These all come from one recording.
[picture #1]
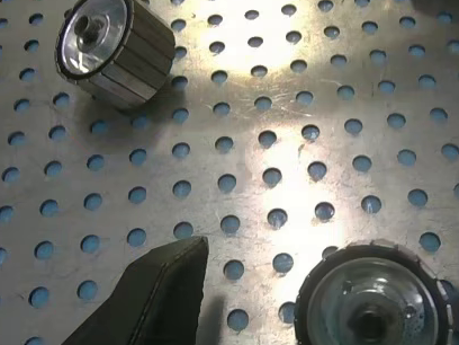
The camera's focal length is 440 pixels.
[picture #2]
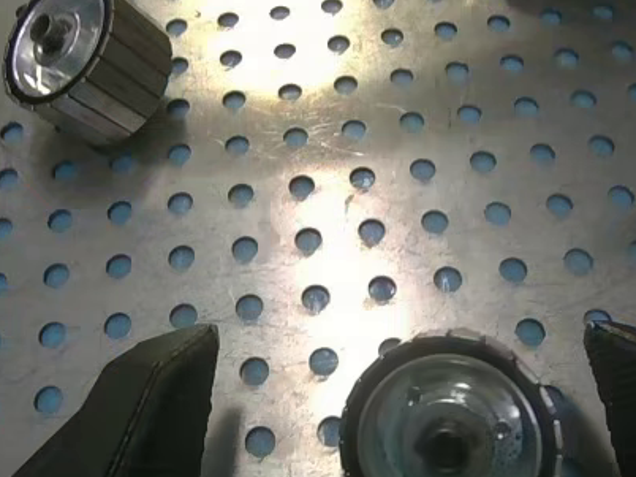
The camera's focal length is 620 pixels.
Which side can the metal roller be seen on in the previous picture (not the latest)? Left.
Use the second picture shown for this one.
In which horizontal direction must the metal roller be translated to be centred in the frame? Right.
